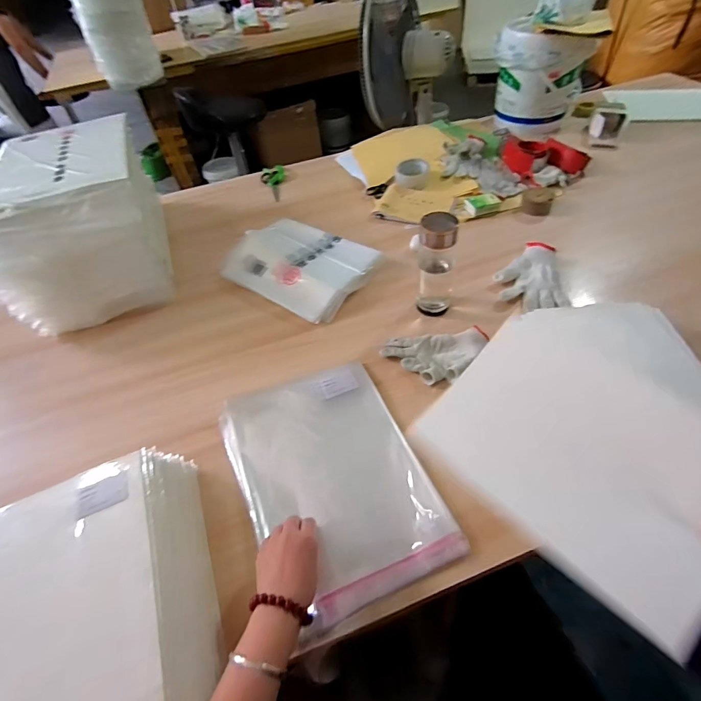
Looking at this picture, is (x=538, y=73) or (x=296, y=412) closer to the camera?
(x=296, y=412)

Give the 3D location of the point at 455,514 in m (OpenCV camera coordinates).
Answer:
(0.139, 0.218, 0.527)

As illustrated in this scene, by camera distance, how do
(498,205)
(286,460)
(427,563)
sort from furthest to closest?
(498,205) > (286,460) > (427,563)

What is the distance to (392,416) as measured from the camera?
2.077 feet

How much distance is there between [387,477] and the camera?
0.56m

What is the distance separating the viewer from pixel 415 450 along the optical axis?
1.881 feet

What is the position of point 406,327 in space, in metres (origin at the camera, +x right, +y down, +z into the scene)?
(0.108, -0.044, 0.769)

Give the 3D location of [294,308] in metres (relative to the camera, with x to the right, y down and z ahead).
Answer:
(-0.114, -0.085, 0.800)

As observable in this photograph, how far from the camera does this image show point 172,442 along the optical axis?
628 millimetres

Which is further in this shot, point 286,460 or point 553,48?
point 553,48

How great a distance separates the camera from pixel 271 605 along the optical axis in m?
0.40

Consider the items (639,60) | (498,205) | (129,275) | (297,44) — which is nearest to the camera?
(129,275)

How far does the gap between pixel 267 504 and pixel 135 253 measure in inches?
23.16

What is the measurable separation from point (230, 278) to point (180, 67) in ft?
6.61

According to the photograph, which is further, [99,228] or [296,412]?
[99,228]

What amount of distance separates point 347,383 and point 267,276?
34.5 centimetres

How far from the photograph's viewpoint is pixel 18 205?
69.1 cm

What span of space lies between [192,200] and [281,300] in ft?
1.71

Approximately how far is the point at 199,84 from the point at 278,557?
2.59m

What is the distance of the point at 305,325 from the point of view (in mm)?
777

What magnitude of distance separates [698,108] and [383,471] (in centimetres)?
156.5

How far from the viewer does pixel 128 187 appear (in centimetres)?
72.9

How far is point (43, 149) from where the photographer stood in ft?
2.83
